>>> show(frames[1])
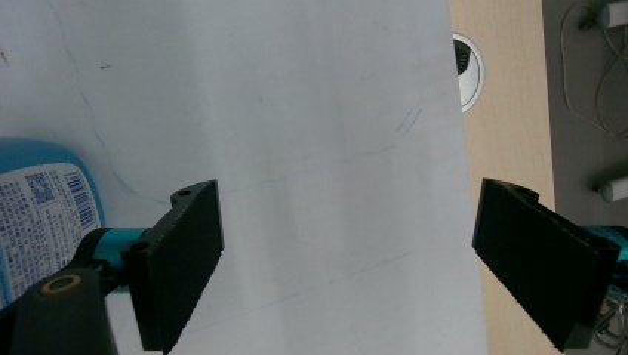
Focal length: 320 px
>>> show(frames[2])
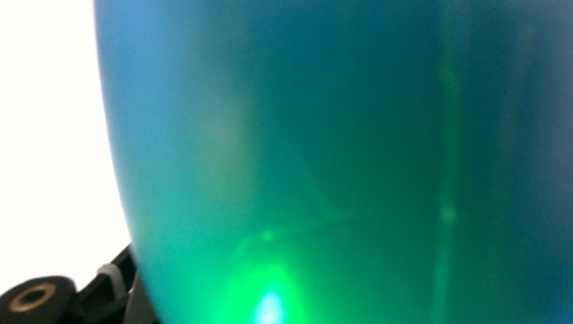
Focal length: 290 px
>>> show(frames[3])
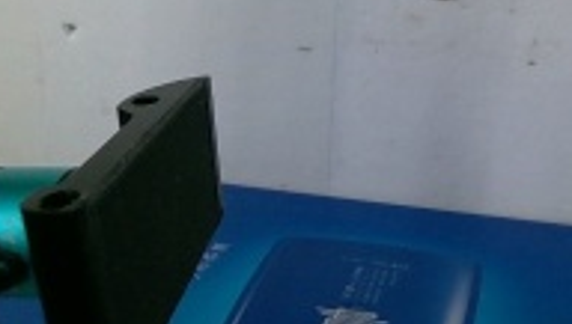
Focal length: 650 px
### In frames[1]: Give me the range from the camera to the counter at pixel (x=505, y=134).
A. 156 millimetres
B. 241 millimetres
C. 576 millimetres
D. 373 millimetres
B

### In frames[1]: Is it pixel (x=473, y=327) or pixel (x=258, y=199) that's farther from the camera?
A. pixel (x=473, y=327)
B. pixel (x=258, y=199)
A

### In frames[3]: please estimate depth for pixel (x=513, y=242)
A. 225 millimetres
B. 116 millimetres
A

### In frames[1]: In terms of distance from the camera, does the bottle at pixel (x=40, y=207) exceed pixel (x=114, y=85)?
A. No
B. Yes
A

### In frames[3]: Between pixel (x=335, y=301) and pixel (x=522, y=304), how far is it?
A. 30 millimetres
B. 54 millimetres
B

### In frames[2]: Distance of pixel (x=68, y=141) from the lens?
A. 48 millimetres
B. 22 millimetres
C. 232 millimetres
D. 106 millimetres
C

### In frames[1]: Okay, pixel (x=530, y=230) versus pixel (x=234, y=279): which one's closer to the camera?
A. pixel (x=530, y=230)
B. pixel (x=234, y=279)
A

